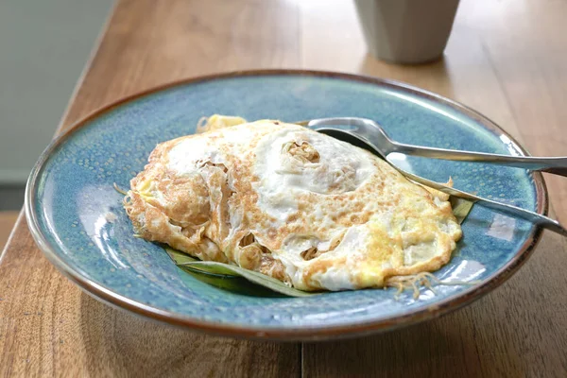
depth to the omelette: 50 cm.
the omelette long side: 17 cm.
